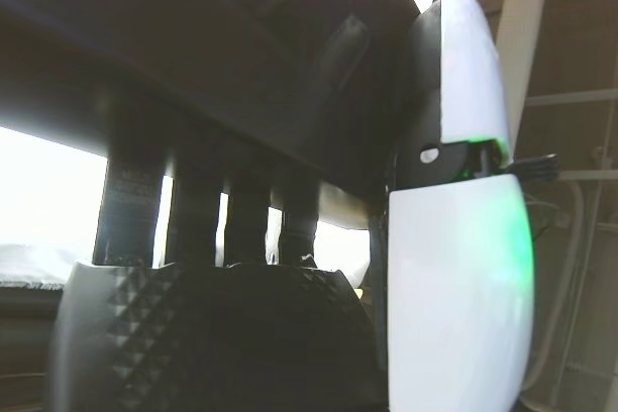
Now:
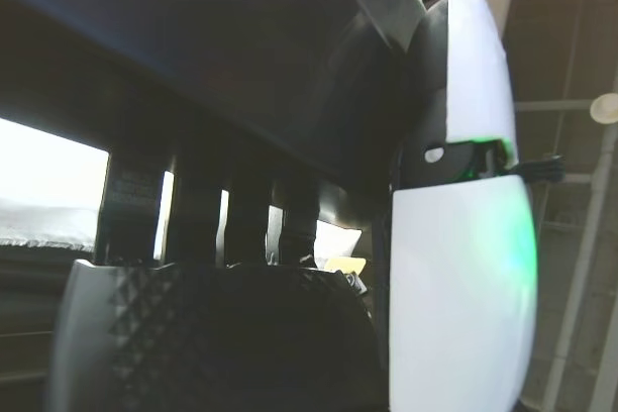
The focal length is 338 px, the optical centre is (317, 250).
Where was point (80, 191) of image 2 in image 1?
[35, 225]
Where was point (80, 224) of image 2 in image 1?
[38, 260]
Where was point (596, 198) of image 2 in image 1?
out of view
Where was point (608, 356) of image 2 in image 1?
out of view
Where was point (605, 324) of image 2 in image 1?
out of view
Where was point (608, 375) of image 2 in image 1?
out of view
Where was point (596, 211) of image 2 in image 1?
out of view
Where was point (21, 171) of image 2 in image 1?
out of view
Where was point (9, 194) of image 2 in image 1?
out of view
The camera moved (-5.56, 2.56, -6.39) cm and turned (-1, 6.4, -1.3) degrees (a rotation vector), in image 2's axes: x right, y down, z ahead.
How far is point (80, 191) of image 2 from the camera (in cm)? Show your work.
In image 1: (35, 225)
Lens distortion: too large to triangulate
Depth by eye ≈ 34.7 cm
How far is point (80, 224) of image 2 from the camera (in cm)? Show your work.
In image 1: (38, 260)
Lens distortion: too large to triangulate
Depth by eye ≈ 35.7 cm
